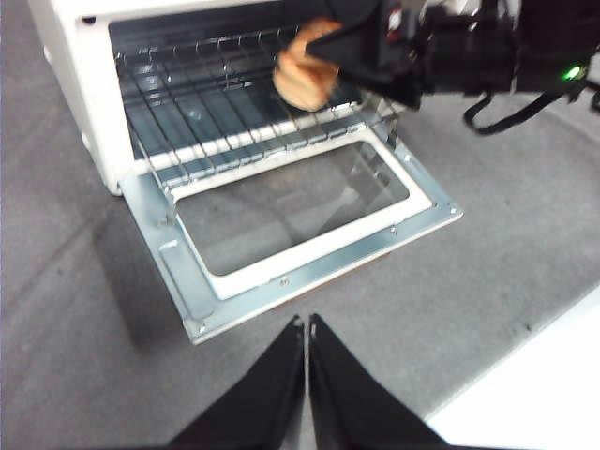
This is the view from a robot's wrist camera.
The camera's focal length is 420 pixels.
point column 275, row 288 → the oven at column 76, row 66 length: 21cm.
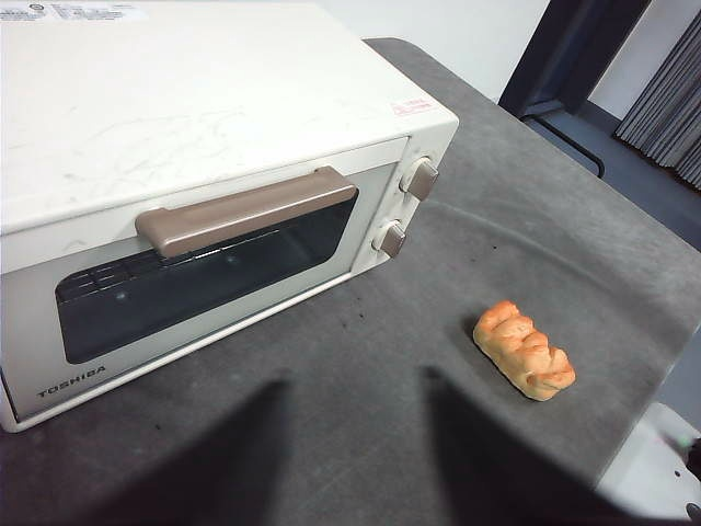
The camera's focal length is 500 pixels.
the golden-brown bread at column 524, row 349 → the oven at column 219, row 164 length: 36cm.
